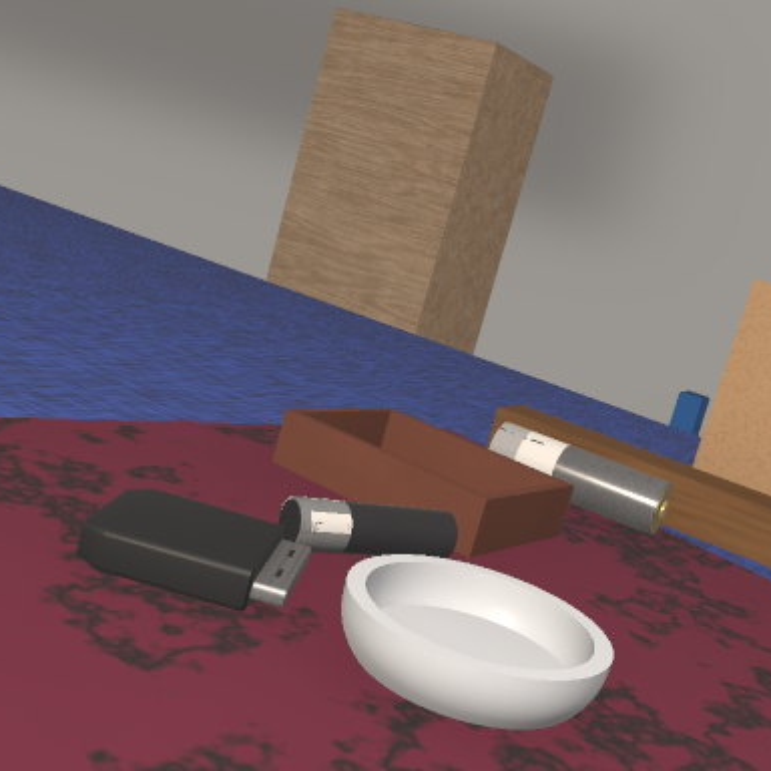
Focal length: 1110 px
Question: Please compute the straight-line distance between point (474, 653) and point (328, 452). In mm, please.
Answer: 122 mm

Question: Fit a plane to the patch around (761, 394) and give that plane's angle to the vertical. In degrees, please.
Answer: 0 degrees

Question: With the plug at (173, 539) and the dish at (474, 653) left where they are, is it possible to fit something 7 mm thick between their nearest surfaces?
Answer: yes

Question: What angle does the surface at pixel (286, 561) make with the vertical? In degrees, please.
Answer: 90 degrees

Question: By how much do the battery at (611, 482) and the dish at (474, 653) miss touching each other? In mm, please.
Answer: 140 mm

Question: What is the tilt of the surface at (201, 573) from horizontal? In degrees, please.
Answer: 88 degrees

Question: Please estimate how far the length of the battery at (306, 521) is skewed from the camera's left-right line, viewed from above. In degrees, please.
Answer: 28 degrees

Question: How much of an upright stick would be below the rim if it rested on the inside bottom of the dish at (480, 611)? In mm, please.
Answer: 10 mm

